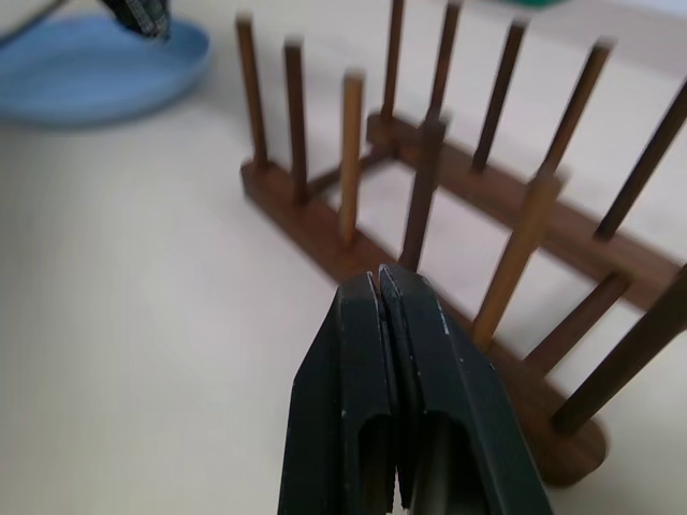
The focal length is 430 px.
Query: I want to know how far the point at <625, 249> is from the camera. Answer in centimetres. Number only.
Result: 20.1
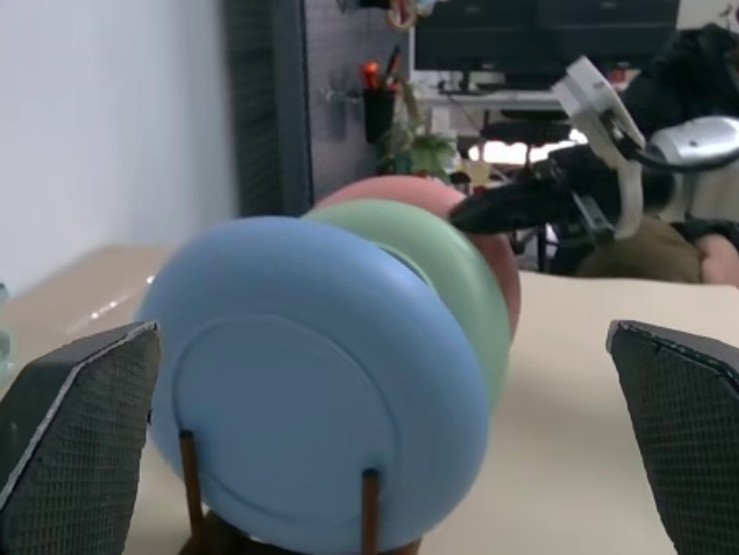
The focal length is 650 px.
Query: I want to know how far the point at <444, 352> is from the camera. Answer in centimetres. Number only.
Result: 26.4
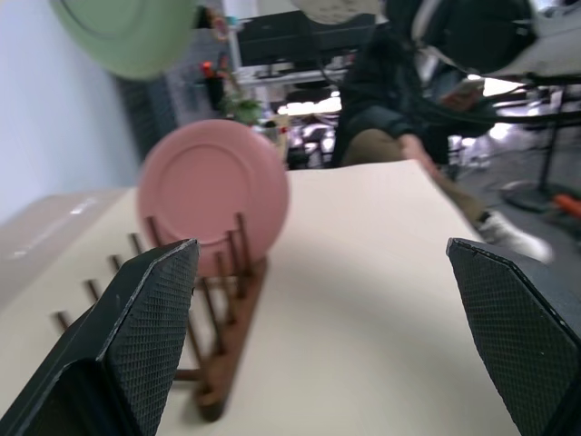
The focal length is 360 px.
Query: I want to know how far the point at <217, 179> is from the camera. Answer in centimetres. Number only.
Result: 34.3
